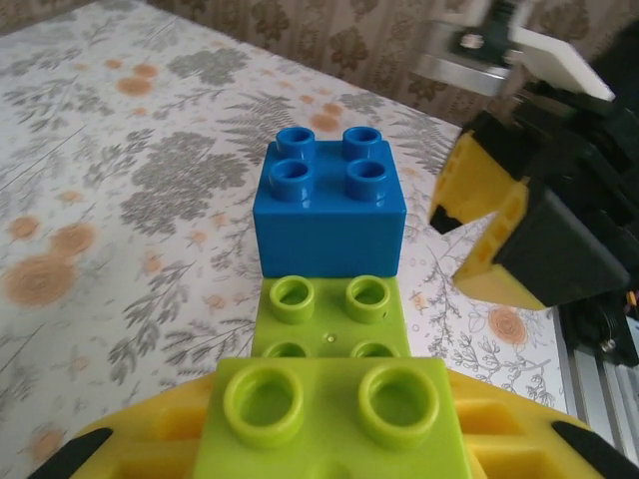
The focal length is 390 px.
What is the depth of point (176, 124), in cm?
44.4
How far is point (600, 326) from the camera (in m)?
0.385
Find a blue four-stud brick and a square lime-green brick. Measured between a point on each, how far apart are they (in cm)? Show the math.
Blue four-stud brick: pixel (329, 209), depth ≈ 7.8 cm
Square lime-green brick: pixel (290, 418), depth ≈ 4.9 cm
Difference in the image plane ≈ 2.9 cm
Depth difference = 7.8 − 4.9 = 2.9 cm
Distance = √(difference in the image plane² + depth difference²) = √(2.9² + 2.9²) = 4.1 cm
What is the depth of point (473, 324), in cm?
36.2
